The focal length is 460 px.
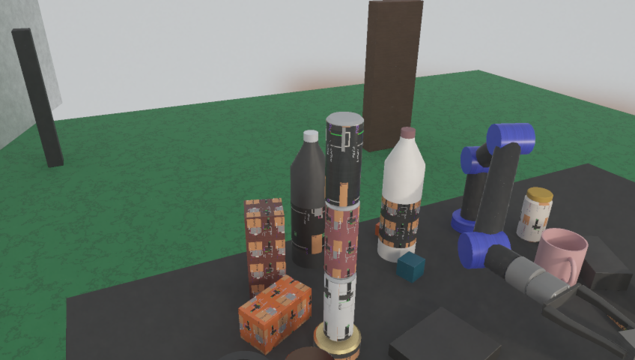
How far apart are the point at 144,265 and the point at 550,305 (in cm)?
215.6

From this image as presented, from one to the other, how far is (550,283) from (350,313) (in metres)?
0.332

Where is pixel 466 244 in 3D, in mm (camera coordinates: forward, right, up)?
(861, 279, -121)

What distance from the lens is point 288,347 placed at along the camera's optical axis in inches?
32.82

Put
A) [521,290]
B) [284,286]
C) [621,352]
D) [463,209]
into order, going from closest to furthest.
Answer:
[621,352], [521,290], [284,286], [463,209]

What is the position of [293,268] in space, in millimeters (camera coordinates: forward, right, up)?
(1044, -55, -200)

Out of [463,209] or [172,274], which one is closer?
[172,274]

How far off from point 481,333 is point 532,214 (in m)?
0.409

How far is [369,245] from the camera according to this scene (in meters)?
1.127

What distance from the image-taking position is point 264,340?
0.801m

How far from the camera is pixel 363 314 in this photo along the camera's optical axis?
0.912 metres

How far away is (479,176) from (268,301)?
1.969 feet

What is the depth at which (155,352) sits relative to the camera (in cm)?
81.9

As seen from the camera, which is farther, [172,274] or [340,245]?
[172,274]

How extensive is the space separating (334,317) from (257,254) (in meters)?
0.212

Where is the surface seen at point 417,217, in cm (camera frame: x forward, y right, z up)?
(103.3, 22.5, -8.5)

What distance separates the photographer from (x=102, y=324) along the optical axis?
0.881 metres

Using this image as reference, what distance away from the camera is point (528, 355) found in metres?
0.824

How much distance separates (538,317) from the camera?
90.9cm

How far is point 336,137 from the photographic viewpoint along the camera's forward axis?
0.631 m

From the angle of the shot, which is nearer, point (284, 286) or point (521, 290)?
point (521, 290)

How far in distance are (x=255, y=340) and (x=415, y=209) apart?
0.440 meters

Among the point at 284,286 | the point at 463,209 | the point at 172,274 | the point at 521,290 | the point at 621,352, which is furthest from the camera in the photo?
the point at 463,209
